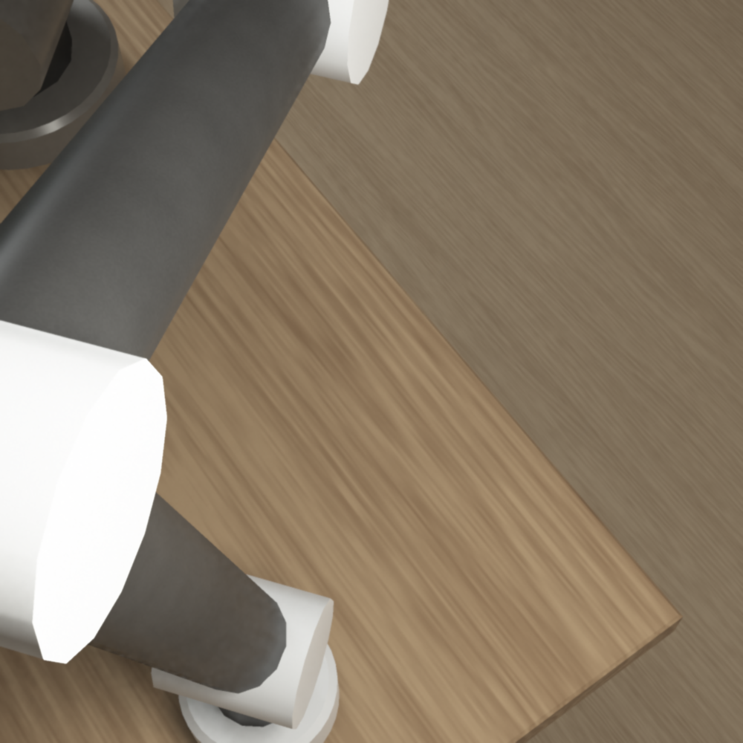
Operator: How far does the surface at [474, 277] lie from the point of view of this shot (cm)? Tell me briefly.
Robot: Somewhere near 156.8 centimetres.
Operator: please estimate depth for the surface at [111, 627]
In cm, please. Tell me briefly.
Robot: About 34.3 centimetres.
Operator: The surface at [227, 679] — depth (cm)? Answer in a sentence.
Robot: The depth is 51.7 centimetres.
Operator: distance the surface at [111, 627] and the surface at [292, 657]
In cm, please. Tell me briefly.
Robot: approx 23.5 centimetres
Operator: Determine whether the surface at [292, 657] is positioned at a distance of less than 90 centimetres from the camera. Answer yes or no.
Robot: Yes.
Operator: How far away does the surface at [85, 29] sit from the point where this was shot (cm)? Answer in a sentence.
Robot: It's 85.8 centimetres away.
